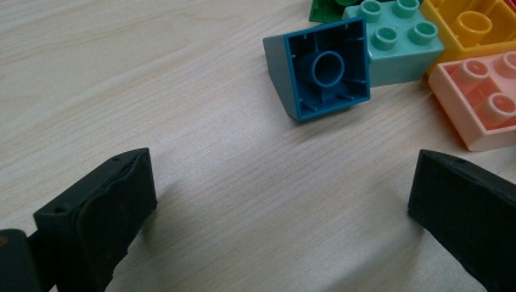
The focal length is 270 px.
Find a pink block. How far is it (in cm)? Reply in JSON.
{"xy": [471, 83], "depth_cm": 9.4}
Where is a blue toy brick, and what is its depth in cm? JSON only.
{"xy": [318, 63], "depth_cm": 10.6}
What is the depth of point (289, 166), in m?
0.103
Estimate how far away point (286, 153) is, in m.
0.105
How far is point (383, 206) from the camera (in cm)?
9.5
